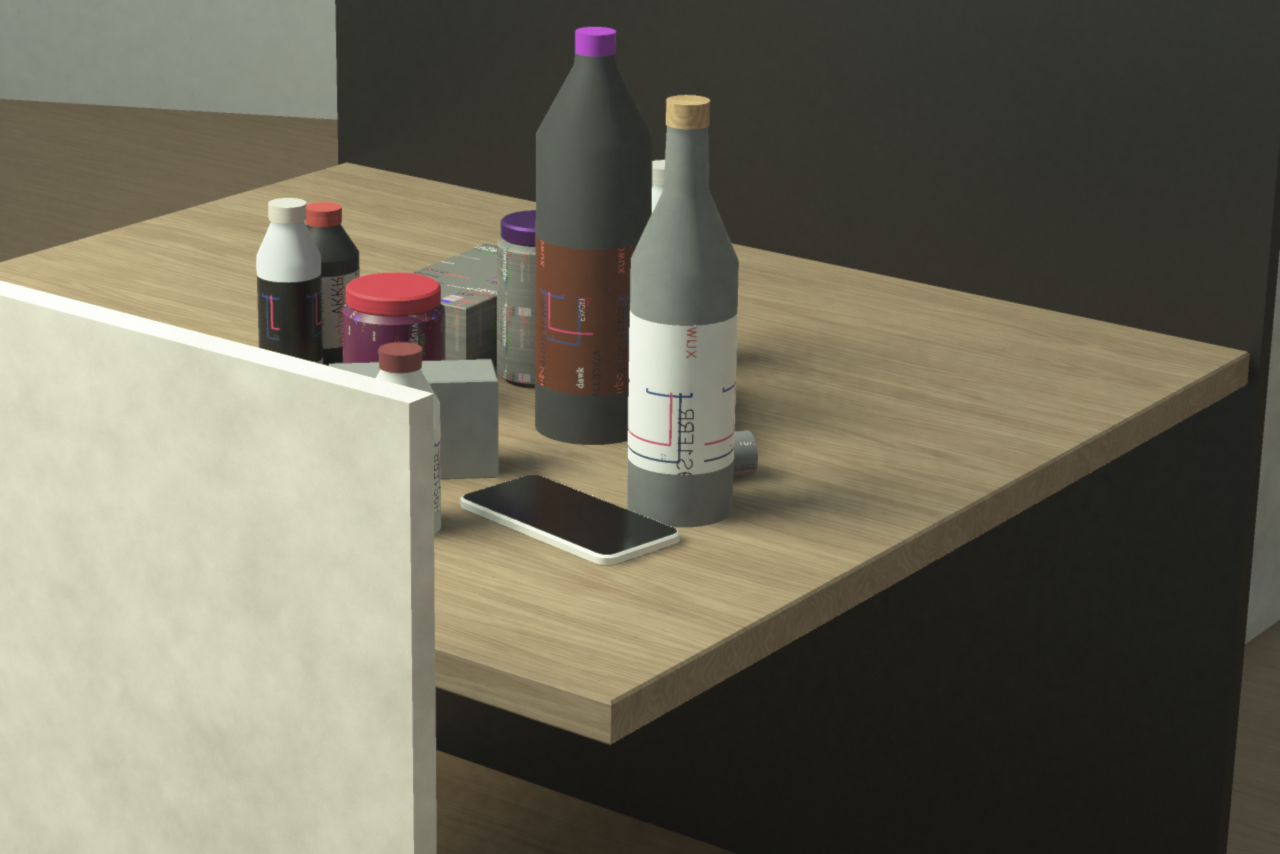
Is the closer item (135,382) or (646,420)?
(135,382)

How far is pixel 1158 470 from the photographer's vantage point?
8.647 feet

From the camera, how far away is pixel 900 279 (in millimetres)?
2742

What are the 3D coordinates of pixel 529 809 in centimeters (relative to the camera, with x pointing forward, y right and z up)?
(312.8, -11.4, -39.6)

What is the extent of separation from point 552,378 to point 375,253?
54.0 cm

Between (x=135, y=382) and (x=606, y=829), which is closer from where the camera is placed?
(x=135, y=382)

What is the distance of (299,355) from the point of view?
2.427m

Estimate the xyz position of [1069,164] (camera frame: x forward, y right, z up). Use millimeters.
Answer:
(2609, 371, 227)

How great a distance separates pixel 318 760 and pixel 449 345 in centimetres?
75.7

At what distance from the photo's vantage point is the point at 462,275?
8.261 feet

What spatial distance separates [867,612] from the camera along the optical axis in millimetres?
2865

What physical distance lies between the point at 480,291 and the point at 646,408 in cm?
38.6

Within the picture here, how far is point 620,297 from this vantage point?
2275mm

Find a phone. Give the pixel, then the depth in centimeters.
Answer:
(570, 520), 213.3 centimeters

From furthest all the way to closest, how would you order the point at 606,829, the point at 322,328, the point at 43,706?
the point at 606,829 → the point at 322,328 → the point at 43,706

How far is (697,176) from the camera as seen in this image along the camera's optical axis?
82.15 inches

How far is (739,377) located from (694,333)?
37.3 cm

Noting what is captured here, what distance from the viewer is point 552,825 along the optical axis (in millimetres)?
3095
